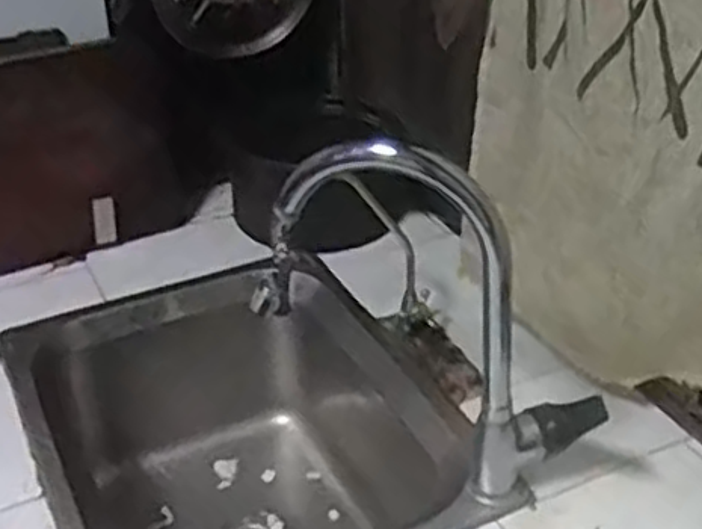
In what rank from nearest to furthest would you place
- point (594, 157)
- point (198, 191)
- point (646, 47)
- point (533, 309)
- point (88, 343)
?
point (646, 47)
point (594, 157)
point (533, 309)
point (88, 343)
point (198, 191)

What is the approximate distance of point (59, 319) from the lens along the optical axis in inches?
44.82

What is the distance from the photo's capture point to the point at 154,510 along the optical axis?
112.0 centimetres

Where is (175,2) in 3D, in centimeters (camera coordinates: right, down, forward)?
(-24.0, -35.9, 133.2)

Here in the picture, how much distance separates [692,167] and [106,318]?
2.269 ft

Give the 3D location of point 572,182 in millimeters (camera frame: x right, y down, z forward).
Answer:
(211, -78, 922)

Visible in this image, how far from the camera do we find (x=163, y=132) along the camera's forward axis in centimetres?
123.0

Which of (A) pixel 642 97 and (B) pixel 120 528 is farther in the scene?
(B) pixel 120 528

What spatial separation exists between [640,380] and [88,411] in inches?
25.33

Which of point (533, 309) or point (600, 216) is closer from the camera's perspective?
point (600, 216)

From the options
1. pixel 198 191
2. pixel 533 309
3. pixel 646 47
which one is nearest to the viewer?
pixel 646 47

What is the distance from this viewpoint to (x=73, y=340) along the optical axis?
1146 millimetres

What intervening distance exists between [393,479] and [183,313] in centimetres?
32.8

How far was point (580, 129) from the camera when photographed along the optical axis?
88.2 cm

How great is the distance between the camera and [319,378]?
3.706ft

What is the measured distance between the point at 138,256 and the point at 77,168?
136 mm

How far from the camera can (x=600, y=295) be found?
0.93 m

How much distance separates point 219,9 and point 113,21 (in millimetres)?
227

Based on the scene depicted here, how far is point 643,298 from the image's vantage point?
0.88 m

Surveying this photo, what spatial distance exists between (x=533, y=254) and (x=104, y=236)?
0.54 m

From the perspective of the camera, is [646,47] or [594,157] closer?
[646,47]

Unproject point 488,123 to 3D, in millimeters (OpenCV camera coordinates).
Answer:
(136, -140, 961)

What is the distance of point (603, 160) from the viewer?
87.8cm
